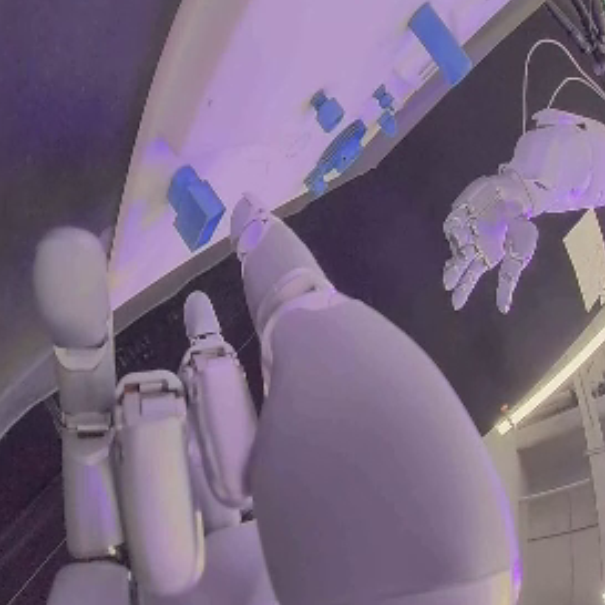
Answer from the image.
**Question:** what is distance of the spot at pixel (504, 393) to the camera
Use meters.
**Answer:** 1.147 meters

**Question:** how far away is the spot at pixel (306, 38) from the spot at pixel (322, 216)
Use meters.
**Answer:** 1.021 meters

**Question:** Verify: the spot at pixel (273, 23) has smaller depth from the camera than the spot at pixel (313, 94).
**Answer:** yes

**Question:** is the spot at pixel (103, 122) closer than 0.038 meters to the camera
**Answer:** no

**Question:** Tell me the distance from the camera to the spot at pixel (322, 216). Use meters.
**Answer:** 1.094 meters

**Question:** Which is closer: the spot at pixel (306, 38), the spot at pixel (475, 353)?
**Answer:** the spot at pixel (306, 38)

